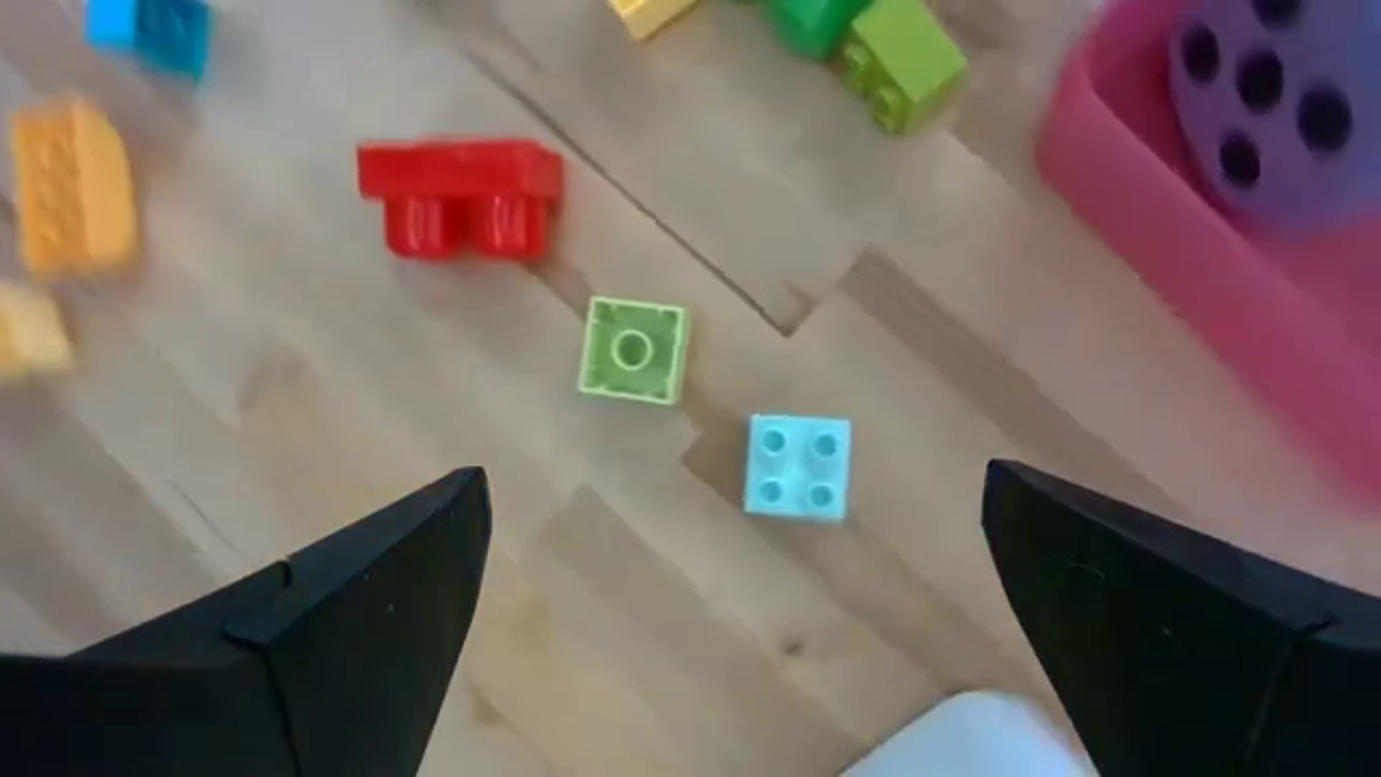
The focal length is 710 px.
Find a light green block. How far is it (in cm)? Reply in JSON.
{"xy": [635, 348], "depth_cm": 23.4}
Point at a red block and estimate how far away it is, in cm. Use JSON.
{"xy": [458, 197], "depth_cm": 23.4}
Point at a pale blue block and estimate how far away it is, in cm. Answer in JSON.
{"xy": [797, 467], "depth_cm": 22.5}
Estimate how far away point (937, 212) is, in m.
0.236
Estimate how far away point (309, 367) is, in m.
0.275
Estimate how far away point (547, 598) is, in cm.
25.9
